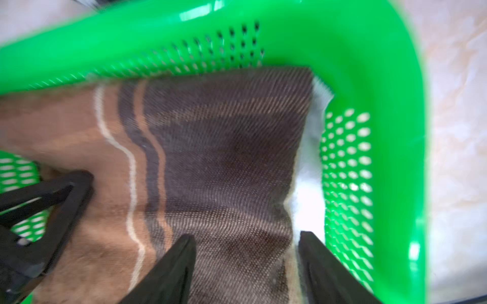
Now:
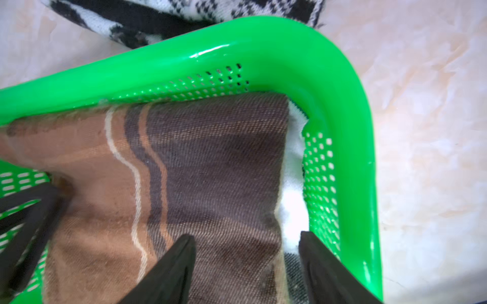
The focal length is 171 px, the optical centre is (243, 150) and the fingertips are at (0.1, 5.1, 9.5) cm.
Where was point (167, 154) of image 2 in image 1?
[167, 137]
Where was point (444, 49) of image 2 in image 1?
[468, 23]
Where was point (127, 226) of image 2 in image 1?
[122, 214]
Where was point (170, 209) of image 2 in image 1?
[169, 198]
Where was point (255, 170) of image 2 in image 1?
[266, 155]
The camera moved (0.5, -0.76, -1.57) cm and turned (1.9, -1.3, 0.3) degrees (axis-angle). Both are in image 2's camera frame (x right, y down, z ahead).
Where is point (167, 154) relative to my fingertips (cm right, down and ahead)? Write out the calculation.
Same point in image 1: (167, 137)
Lens distortion: small, but non-square pixels can throw off triangulation
Depth by eye ≈ 14.6 cm
Right of the camera = (x − centre x) × depth ÷ focal length = (167 − 243) × 14.6 ÷ 171 = -6.5 cm
Down from the camera = (y − centre y) × depth ÷ focal length = (154 − 150) × 14.6 ÷ 171 = 0.3 cm
From the fingertips = (right, down, depth) − fingertips = (-6.5, 0.3, 14.6) − (0.1, 5.1, 9.5) = (-6.6, -4.8, 5.1) cm
Between the fingers? no
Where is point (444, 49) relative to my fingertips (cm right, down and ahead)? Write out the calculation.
Same point in image 1: (468, 23)
Lens distortion: small
Corrected for the turn = (468, 23) rotated by (-1.9, 1.3, -0.3) degrees = (473, 27)
Disparity in x = 473 − 444 = 29 px
Pixels from centre = 473 − 243 = 230 px
Depth = (focal length × move right − pixels from centre × move ahead) ÷ disparity = (171 × 0.5 − 230 × (-1.57)) ÷ 29 = (85.5 − (-361.1)) ÷ 29 = 446.6 ÷ 29 = 15.4 cm
Right of the camera ≈ 18.2 cm
Down from the camera ≈ -8.5 cm
From the fingertips = (right, down, depth) − fingertips = (18.2, -8.5, 15.4) − (0.1, 5.1, 9.5) = (18.1, -13.6, 5.9) cm
Between the fingers? no
